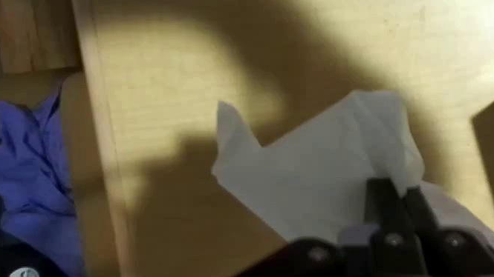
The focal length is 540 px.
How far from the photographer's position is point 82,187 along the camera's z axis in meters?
0.545

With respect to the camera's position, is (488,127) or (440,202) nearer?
(440,202)

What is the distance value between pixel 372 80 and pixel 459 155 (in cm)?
8.1

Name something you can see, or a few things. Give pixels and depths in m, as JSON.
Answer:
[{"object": "white tissue", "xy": [318, 169], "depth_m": 0.181}]

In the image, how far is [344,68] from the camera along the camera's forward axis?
0.388m

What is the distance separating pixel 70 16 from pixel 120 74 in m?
0.939

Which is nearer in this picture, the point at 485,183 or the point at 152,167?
the point at 485,183

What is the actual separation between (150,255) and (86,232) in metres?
0.123

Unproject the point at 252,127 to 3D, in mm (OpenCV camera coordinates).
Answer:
(4, -8, 415)

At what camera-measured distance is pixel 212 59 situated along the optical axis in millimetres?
418

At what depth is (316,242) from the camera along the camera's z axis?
12.1cm

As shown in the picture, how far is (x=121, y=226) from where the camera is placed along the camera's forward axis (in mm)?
466

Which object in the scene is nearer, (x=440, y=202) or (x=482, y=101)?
(x=440, y=202)

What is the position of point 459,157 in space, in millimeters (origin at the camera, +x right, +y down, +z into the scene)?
(150, 13, 373)

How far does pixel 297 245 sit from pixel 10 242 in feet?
2.201

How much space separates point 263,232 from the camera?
1.399ft

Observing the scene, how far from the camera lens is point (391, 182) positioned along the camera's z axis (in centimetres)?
16.0

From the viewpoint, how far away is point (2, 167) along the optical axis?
71.3 centimetres
